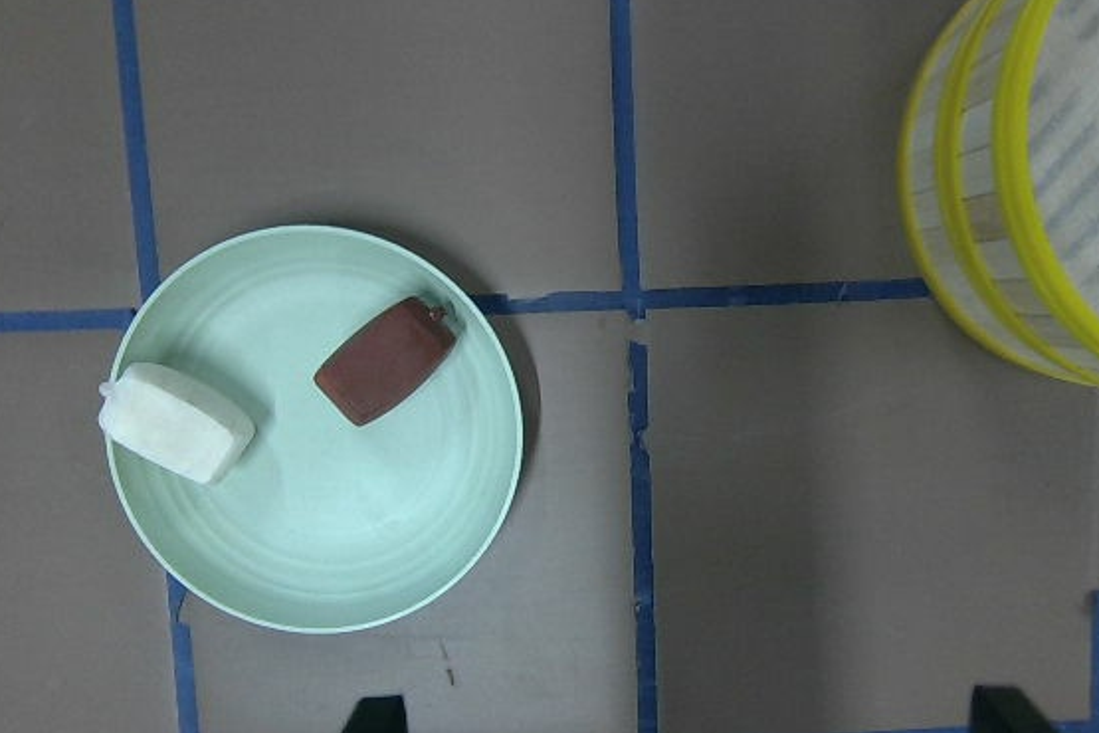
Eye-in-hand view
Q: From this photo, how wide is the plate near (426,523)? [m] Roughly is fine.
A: 0.20 m
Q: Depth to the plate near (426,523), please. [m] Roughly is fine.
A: 0.47 m
